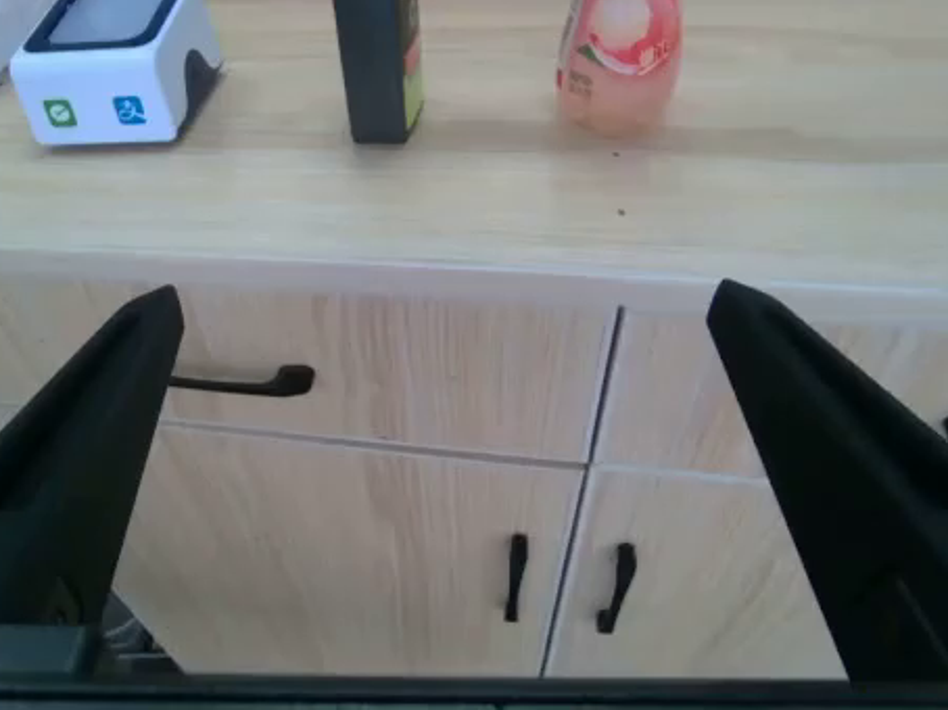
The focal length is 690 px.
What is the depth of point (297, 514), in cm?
56.0
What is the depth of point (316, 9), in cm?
55.7
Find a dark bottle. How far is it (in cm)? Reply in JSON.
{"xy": [376, 53], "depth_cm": 36.6}
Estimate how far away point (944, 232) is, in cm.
32.3
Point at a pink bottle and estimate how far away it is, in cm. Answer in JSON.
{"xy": [623, 46], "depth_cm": 35.3}
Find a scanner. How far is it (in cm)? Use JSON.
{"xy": [115, 61], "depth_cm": 39.5}
